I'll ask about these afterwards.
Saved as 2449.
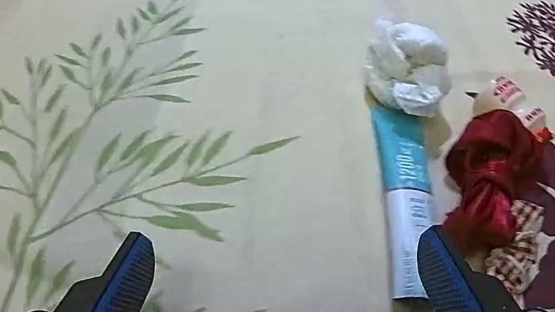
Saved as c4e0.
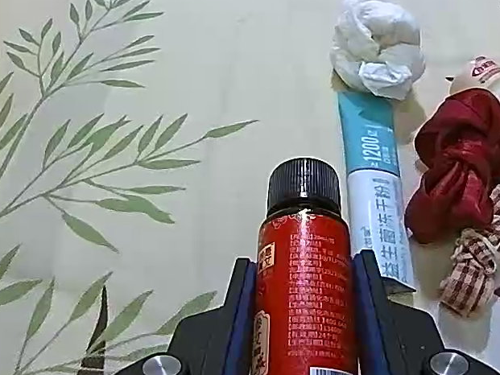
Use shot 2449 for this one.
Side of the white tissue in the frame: right.
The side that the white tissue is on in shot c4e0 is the right.
